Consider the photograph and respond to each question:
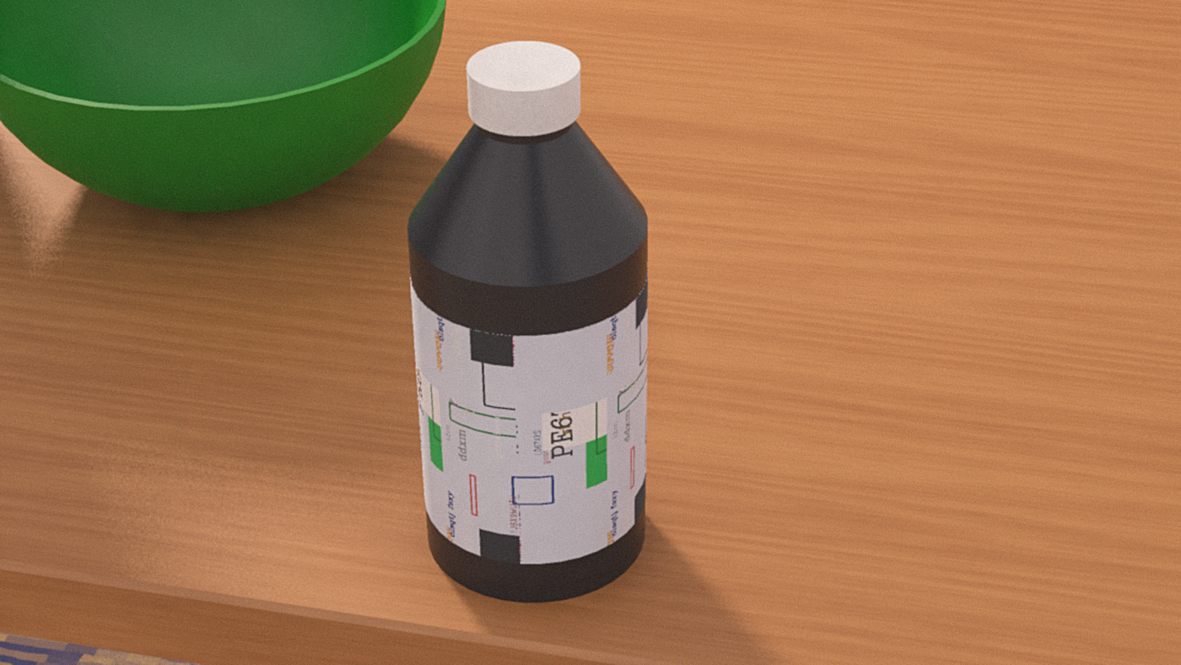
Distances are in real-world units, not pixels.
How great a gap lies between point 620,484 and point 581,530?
0.017 metres

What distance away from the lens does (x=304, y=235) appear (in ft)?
2.537

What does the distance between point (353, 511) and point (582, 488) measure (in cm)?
9.1

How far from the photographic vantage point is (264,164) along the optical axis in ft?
2.404

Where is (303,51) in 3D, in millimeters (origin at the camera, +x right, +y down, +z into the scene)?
(-122, -119, 863)

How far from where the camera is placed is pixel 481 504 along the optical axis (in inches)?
22.81

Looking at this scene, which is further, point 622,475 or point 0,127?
point 0,127

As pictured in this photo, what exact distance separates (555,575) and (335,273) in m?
0.202

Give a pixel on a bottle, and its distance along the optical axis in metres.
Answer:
(531, 341), 0.545 metres

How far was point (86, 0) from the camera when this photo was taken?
84.6 cm

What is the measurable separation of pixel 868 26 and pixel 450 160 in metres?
0.417

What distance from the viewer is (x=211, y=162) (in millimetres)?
725

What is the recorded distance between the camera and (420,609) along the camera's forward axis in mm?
594

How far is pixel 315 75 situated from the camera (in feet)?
2.811

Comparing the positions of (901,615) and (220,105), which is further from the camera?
(220,105)

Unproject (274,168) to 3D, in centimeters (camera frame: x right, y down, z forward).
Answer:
(-11.5, -6.0, 73.7)

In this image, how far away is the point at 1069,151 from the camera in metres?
0.824

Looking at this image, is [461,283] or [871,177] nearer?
[461,283]
